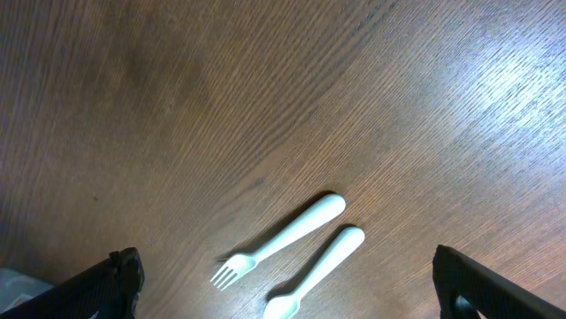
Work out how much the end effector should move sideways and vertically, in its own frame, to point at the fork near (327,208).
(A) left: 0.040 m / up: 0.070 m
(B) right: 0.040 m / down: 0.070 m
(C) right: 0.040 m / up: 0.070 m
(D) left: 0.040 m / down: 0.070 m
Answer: B
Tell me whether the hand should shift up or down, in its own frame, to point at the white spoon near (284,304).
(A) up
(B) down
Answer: B
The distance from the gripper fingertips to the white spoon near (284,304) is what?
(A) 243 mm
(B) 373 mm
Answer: A
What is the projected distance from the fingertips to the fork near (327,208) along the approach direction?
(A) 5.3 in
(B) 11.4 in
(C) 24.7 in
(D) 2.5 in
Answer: A
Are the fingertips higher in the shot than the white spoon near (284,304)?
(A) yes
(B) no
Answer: A
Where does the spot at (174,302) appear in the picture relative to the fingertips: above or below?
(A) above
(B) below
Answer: B
